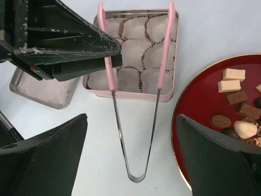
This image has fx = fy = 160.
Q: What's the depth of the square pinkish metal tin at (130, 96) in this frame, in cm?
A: 32 centimeters
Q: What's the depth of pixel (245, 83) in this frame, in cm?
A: 31 centimeters
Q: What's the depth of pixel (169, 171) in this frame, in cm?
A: 30 centimeters
